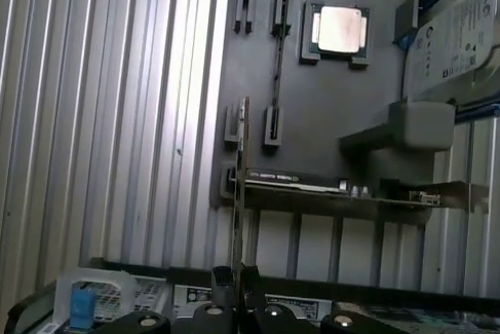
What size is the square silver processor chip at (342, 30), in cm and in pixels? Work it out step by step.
Physical size ≈ 4.8 cm
Opposite edges: (313, 28), (366, 32)
Size in the image = √((366 − 313)² + (32 − 28)²) = 53 px
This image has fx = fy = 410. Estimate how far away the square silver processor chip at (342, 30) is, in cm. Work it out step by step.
Depth = focal length × physical size ÷ size in the image = 410 × 4.8 ÷ 53 = 37.1 cm
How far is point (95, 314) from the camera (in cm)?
24.7
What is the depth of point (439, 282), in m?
0.374
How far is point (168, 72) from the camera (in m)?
0.393
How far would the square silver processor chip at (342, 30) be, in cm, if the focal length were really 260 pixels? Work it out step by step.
Depth = focal length × physical size ÷ size in the image = 260 × 4.8 ÷ 53 = 23.5 cm
